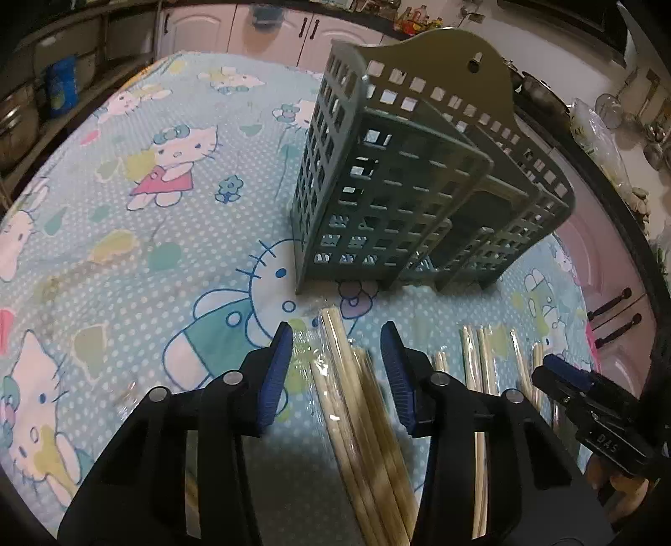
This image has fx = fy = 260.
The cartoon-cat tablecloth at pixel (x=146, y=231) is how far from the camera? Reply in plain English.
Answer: 13.2 cm or so.
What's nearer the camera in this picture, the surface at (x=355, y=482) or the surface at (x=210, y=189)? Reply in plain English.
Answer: It's the surface at (x=355, y=482).
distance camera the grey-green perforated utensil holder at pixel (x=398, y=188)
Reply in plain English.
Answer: 10.0 cm.
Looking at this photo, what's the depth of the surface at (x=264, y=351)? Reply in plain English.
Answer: 9.2 cm from the camera.
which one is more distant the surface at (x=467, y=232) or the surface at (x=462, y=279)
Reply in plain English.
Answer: Probably the surface at (x=462, y=279).
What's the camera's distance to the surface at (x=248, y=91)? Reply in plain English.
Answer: Approximately 27.5 cm.
